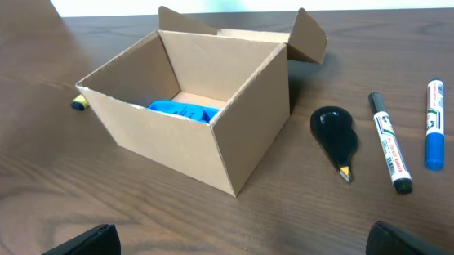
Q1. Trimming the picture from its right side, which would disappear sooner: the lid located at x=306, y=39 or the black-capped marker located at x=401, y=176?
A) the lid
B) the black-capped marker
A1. B

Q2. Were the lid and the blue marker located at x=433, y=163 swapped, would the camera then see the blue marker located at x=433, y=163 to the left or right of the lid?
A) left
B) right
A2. A

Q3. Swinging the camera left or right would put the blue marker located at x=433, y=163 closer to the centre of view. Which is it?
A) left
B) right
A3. B

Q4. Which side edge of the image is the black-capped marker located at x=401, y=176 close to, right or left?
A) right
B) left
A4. A

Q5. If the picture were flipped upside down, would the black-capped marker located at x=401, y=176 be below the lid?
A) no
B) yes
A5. A

